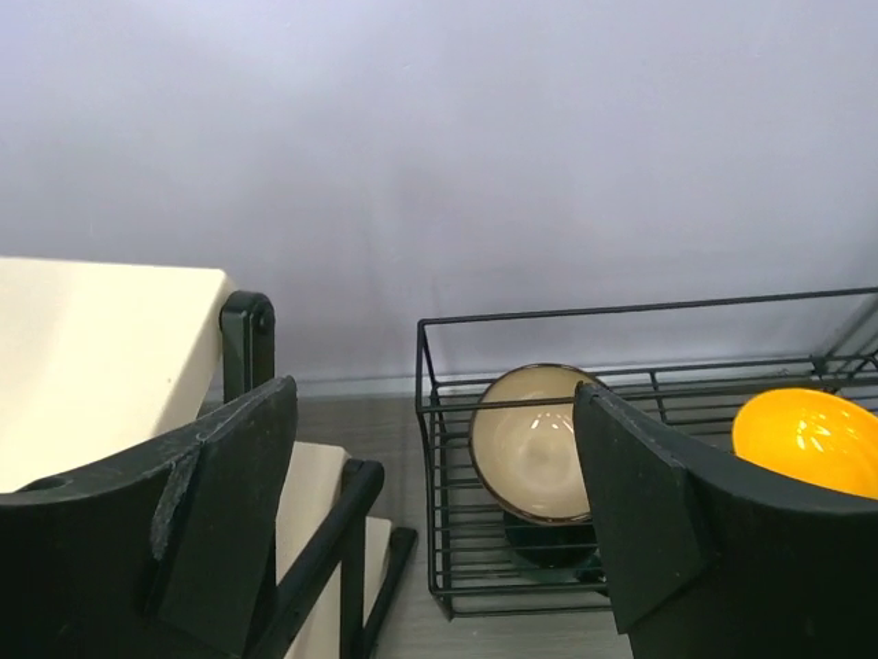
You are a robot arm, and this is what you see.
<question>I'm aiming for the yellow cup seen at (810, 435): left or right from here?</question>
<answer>Should be right.</answer>
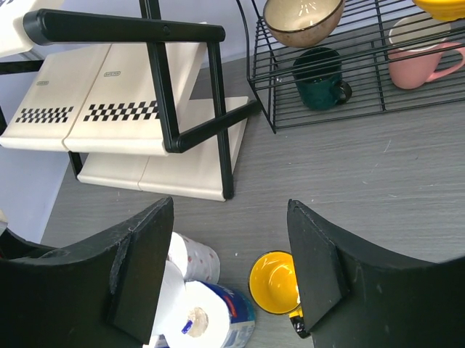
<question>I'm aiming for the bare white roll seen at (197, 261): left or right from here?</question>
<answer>Should be left.</answer>
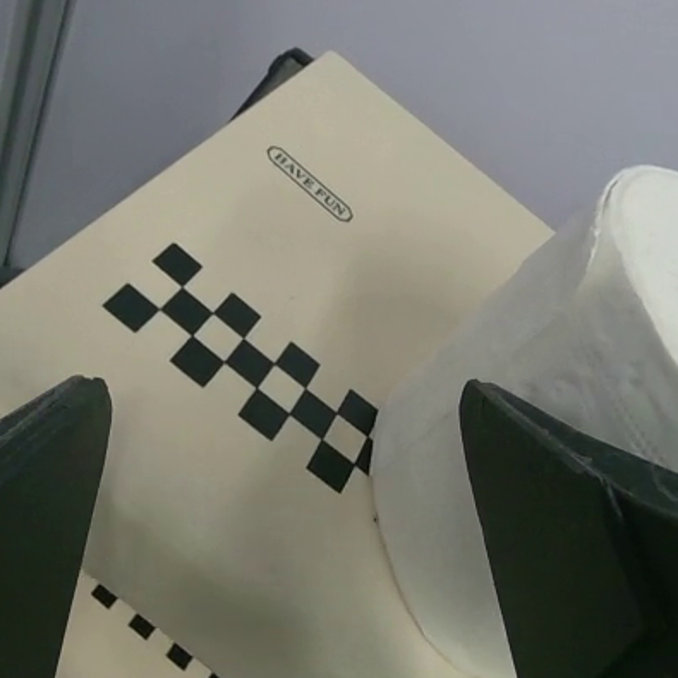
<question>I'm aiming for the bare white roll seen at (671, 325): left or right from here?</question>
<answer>Should be right.</answer>
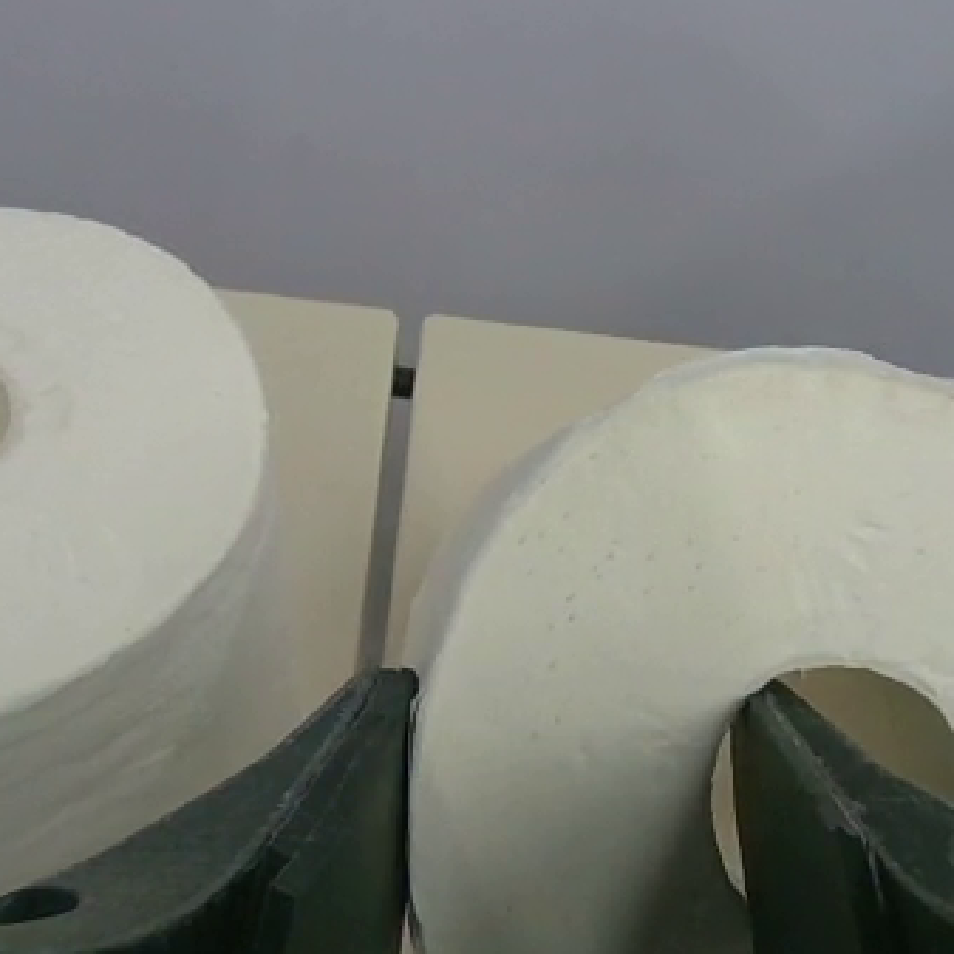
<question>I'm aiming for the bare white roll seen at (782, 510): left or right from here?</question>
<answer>Should be right.</answer>
